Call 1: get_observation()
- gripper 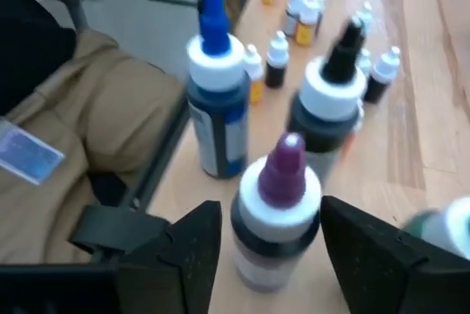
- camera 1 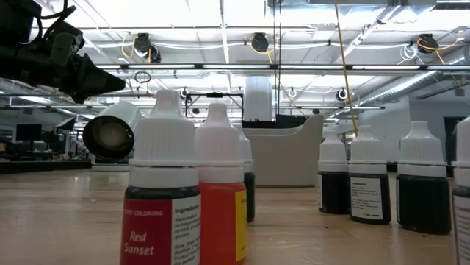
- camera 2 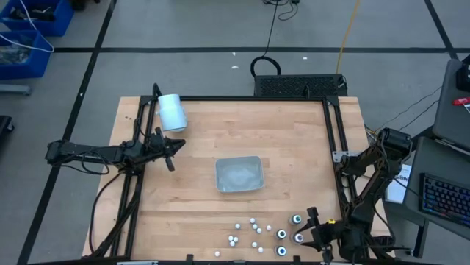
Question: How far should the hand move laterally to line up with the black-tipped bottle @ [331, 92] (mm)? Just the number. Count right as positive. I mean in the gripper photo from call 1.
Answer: 26

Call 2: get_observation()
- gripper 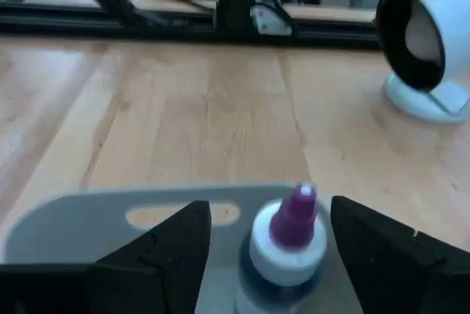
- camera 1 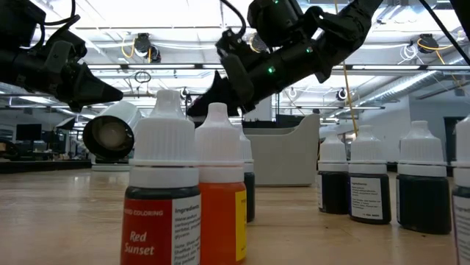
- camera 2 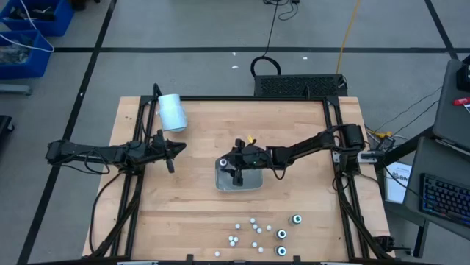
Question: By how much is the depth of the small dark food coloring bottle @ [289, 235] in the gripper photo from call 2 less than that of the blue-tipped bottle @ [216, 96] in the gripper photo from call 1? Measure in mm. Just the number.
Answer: 34

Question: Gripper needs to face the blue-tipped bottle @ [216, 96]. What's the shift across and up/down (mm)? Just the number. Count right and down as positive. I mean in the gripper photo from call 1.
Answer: [-25, -35]

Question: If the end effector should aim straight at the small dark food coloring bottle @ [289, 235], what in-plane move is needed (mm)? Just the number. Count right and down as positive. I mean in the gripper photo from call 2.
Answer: [6, 9]

